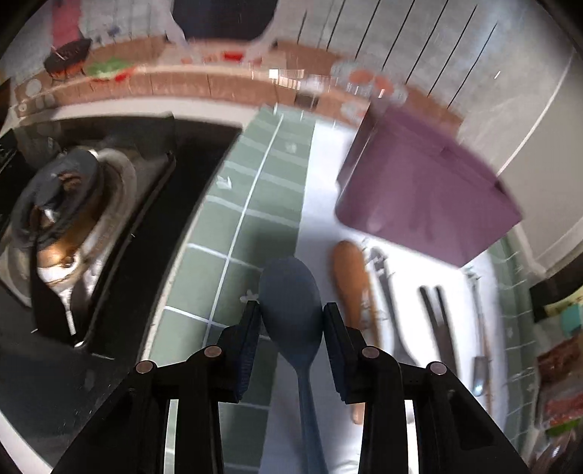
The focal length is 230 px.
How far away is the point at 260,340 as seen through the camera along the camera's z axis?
0.462 feet

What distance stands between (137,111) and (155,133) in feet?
0.568

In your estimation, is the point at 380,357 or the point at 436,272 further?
the point at 436,272

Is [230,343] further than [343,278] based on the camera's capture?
No

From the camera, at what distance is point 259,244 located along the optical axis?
179 millimetres

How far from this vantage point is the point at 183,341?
0.123 metres

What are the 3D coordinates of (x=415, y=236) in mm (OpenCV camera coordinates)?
(118, -1, 199)

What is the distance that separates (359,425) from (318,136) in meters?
0.322

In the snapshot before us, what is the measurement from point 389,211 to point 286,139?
16.1cm

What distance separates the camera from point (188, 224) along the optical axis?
0.170 m

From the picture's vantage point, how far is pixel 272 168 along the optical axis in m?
0.231

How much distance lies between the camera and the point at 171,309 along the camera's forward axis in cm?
13.1

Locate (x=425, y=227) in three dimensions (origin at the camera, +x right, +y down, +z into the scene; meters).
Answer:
(0.123, -0.010, 0.186)

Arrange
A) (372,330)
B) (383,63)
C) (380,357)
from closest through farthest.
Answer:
1. (380,357)
2. (372,330)
3. (383,63)

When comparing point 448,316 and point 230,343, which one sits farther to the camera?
point 448,316

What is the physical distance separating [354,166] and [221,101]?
0.825 feet

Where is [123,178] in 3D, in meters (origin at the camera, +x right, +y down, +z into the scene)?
(-0.163, -0.059, 0.177)

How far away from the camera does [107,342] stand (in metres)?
0.106

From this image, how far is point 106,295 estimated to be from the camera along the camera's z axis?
122 mm

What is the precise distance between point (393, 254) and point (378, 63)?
0.850 ft

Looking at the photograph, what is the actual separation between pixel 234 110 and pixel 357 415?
1.226ft

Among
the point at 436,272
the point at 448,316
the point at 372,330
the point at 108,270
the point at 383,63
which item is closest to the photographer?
the point at 108,270

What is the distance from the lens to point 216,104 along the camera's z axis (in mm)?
294
